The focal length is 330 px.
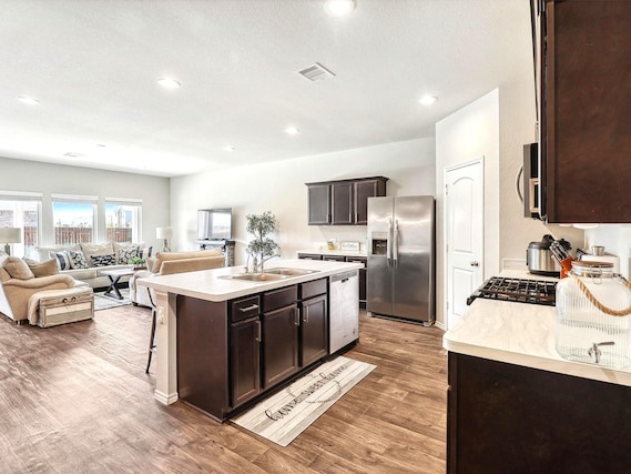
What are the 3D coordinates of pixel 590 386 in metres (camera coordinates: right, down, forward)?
(0.86, 0.47, 1.08)

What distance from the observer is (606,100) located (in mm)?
807

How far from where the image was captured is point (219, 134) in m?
4.93

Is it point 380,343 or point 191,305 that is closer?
point 191,305

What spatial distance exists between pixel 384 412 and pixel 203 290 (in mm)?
1584

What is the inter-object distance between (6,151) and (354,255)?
649 cm

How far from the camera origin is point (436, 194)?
4624 millimetres

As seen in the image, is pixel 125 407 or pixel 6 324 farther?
pixel 6 324

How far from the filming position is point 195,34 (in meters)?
2.31

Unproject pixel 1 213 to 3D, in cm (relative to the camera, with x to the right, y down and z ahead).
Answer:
(-623, -46, 635)

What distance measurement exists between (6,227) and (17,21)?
594cm

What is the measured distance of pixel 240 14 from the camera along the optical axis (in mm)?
2111

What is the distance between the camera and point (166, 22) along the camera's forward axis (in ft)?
7.09

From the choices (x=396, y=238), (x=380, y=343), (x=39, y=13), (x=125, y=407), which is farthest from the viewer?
(x=396, y=238)

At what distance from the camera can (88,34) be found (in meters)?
2.28

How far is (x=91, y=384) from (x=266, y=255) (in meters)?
4.32

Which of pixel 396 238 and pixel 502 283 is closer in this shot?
pixel 502 283

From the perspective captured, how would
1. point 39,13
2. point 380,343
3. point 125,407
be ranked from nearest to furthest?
point 39,13
point 125,407
point 380,343

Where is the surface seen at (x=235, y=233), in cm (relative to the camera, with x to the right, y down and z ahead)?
(-188, -8, 774)

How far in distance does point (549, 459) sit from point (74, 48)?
3.62 m

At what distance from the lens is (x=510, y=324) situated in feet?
4.73

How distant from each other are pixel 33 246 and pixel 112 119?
4563 millimetres

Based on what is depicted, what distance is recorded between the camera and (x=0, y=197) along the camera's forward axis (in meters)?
6.30
